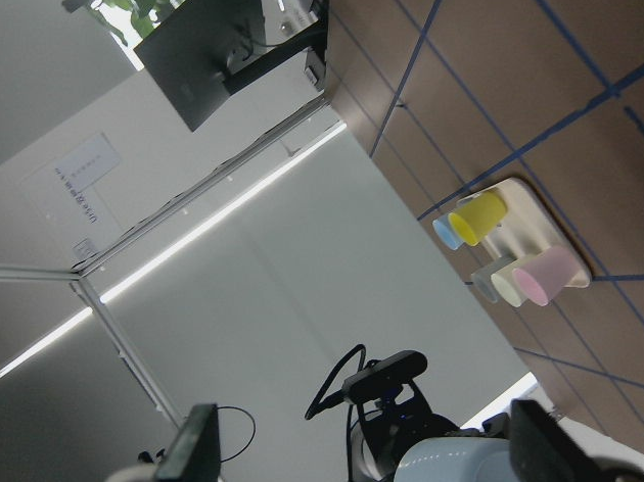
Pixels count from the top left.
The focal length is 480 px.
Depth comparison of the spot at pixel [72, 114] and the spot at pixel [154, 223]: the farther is the spot at pixel [72, 114].
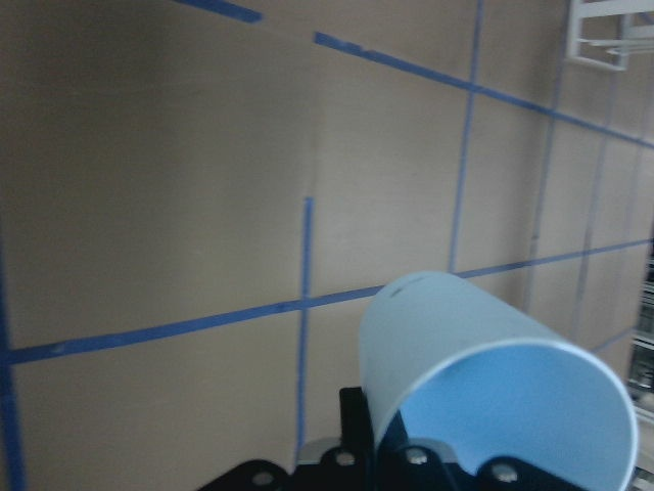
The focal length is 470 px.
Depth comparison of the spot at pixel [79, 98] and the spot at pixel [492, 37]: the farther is the spot at pixel [492, 37].
